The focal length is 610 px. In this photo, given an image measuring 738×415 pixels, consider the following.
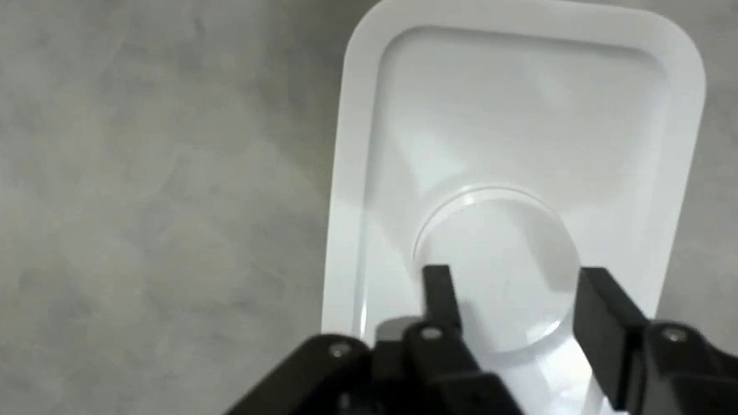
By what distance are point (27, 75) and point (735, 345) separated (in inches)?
17.29

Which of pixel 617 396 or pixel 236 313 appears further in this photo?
pixel 236 313

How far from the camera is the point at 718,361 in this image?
112 millimetres

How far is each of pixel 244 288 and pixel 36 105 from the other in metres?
0.156

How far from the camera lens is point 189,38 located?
1.138 ft

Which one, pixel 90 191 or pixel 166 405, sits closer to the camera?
pixel 90 191

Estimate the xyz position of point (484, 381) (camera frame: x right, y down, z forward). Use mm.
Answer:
(19, 29, 100)

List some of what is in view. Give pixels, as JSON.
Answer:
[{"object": "white lid", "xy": [518, 84]}]

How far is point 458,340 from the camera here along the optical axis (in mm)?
122

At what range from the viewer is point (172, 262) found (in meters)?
0.383

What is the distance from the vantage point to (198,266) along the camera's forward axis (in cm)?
38.1

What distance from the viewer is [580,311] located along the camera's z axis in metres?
0.165

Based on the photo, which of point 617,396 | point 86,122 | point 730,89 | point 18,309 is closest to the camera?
point 617,396

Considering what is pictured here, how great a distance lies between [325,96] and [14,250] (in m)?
0.218

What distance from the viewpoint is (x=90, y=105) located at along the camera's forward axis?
0.364 meters

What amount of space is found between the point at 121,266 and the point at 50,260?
0.045 meters

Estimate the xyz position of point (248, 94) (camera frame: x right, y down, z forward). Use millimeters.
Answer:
(-66, -63, 351)

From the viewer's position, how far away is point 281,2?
0.336 m
